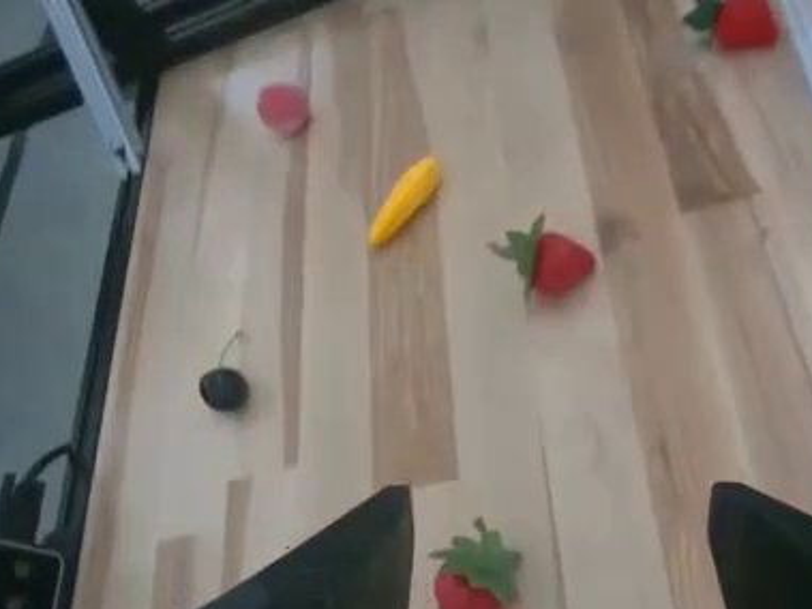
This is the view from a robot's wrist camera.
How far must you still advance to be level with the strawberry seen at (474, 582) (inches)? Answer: 5.8
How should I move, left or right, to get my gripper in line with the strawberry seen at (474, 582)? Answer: left
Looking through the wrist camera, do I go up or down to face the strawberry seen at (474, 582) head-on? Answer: down
